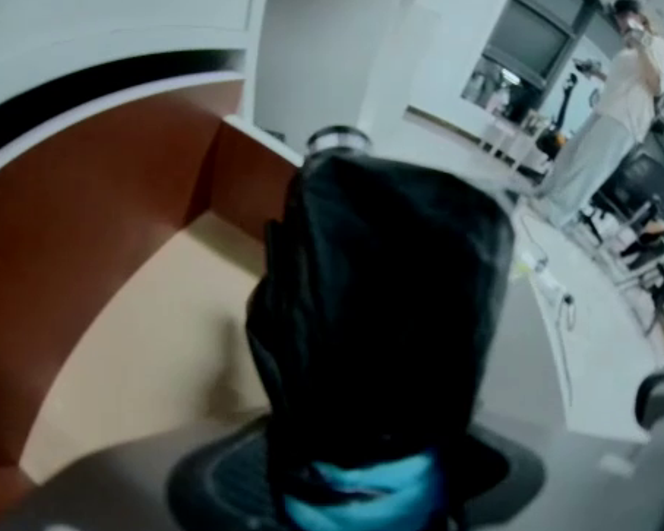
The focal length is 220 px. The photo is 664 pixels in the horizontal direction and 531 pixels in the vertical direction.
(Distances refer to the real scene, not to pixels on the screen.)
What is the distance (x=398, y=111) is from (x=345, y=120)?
92.5cm

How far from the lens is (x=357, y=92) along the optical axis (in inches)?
20.03

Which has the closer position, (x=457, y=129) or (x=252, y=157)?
(x=252, y=157)

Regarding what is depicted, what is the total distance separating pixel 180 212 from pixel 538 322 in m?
0.296

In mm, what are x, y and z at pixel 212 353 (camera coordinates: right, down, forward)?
(-88, 61, 144)

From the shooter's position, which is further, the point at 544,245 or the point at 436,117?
the point at 436,117

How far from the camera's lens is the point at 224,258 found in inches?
7.57

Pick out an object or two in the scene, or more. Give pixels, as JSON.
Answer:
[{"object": "drawer floor", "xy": [135, 360]}, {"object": "umbrella", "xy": [376, 316]}]

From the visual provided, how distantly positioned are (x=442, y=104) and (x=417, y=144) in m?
1.387

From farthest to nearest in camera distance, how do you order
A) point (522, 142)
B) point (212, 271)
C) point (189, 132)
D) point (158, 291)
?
1. point (522, 142)
2. point (212, 271)
3. point (158, 291)
4. point (189, 132)

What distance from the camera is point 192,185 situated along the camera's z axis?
0.543ft

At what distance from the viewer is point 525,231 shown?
719 millimetres

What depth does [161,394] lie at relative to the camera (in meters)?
0.113

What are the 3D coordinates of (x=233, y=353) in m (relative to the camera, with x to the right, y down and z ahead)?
(-0.075, 0.063, 0.150)

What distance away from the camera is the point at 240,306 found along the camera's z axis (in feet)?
0.571

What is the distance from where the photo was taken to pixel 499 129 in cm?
188.9

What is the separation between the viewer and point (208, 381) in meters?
0.132

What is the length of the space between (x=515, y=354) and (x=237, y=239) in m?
0.259
